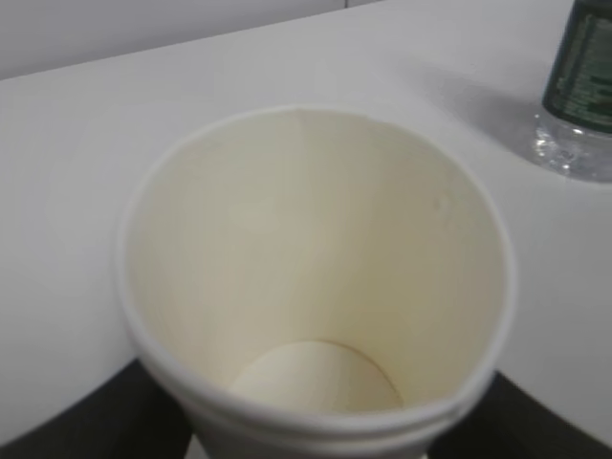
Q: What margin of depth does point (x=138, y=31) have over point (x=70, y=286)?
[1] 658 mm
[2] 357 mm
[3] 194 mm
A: 3
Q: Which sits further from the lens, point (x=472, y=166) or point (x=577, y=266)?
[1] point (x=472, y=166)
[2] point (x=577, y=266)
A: 1
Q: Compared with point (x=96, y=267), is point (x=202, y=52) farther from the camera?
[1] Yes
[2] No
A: 1
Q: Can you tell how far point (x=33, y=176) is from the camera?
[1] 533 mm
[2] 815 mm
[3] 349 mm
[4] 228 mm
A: 4
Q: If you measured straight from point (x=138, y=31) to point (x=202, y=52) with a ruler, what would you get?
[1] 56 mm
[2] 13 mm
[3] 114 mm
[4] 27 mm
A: 1
